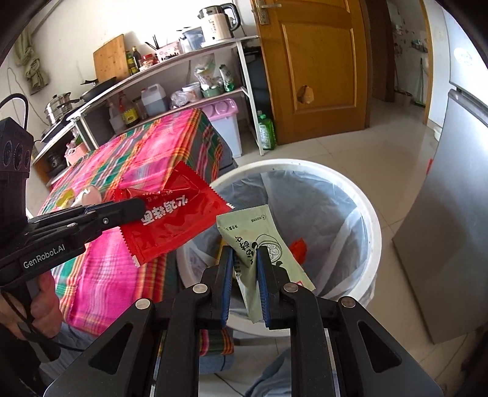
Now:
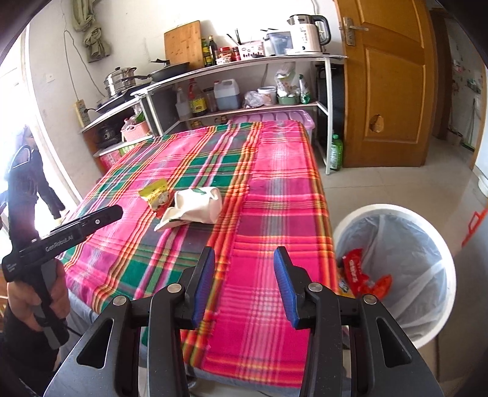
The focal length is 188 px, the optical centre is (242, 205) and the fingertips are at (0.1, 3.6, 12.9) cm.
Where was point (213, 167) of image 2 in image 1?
[110, 169]
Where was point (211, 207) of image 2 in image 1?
[85, 200]
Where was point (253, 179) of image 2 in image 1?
[129, 170]
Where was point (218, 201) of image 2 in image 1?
[92, 194]
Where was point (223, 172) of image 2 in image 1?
[113, 172]
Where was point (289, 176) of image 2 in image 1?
[155, 160]
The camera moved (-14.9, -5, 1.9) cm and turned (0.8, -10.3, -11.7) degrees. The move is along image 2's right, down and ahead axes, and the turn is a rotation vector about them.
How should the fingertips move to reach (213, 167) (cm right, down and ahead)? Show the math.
Same point in image 1: (110, 169)
Lens distortion: too large to triangulate
Depth by eye ≈ 35.9 cm
Right of the camera ≈ -5.6 cm
Down from the camera ≈ -7.4 cm
From the fingertips = (right, down, depth) - fingertips = (-5.6, -7.4, 35.9) - (0.1, 3.6, 12.9) = (-5.7, -11.0, 23.0) cm
Between the fingers? no
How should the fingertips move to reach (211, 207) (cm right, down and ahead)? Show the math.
Same point in image 1: (85, 200)
Lens distortion: too large to triangulate
Depth by eye ≈ 22.4 cm
Right of the camera = (x - centre x) × depth / focal length = (211 - 242) × 22.4 / 188 = -3.7 cm
Down from the camera = (y - centre y) × depth / focal length = (207 - 205) × 22.4 / 188 = 0.2 cm
From the fingertips = (right, down, depth) - fingertips = (-3.7, 0.2, 22.4) - (0.1, 3.6, 12.9) = (-3.8, -3.4, 9.5) cm
Between the fingers? no
